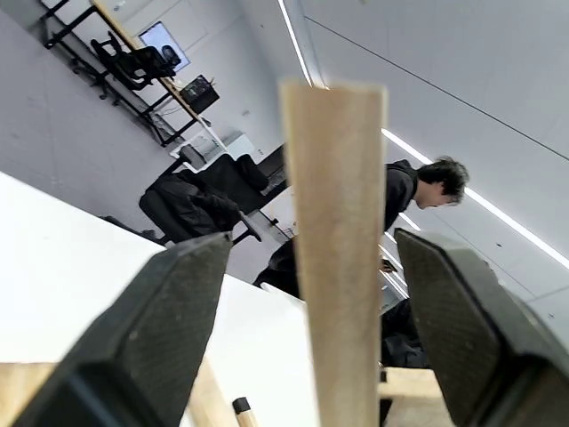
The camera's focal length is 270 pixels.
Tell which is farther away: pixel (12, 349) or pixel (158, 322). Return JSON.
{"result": "pixel (12, 349)"}
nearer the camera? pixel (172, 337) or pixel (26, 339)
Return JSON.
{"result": "pixel (172, 337)"}
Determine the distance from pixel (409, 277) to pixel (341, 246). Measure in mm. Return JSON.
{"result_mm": 24}
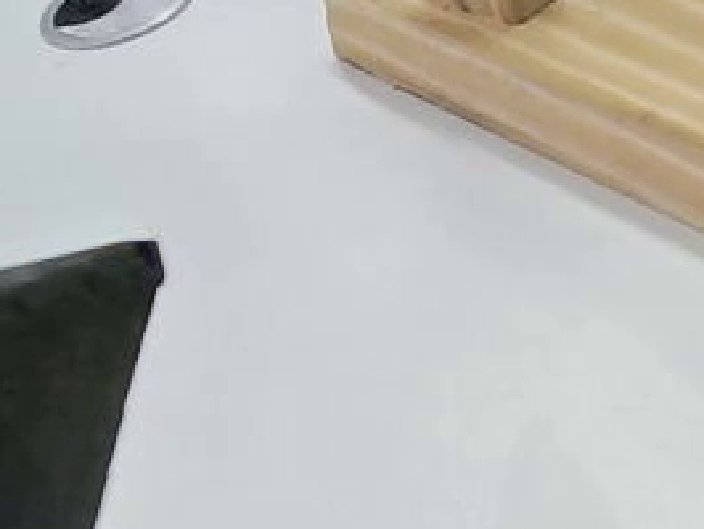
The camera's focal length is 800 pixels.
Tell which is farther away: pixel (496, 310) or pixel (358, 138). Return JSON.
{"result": "pixel (358, 138)"}
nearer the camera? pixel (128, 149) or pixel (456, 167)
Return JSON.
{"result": "pixel (456, 167)"}
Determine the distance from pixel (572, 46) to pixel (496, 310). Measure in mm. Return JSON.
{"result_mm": 79}
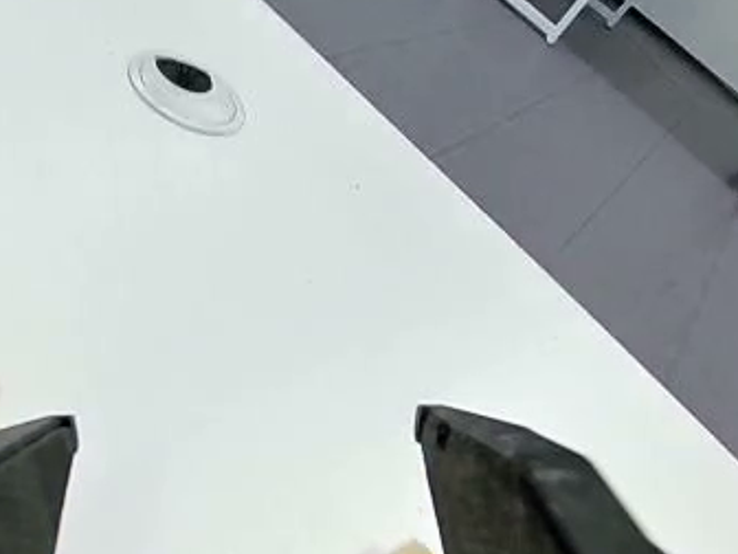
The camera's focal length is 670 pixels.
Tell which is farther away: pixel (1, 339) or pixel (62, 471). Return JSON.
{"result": "pixel (1, 339)"}
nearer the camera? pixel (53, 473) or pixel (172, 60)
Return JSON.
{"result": "pixel (53, 473)"}
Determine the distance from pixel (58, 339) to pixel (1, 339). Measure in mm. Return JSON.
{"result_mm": 17}
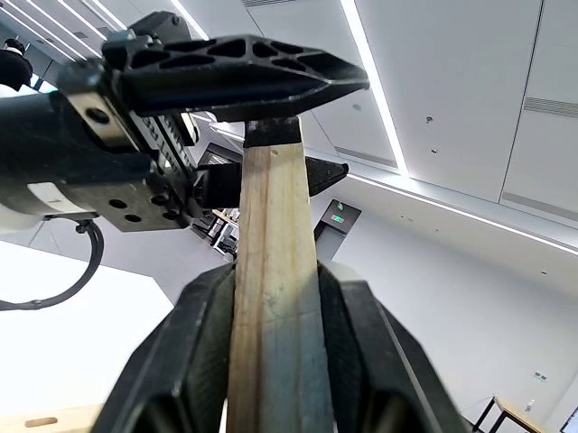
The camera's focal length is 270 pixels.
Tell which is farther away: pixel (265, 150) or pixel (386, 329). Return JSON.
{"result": "pixel (265, 150)"}
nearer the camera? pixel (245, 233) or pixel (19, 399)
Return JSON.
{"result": "pixel (245, 233)"}
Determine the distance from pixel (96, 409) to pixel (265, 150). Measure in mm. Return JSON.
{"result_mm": 439}
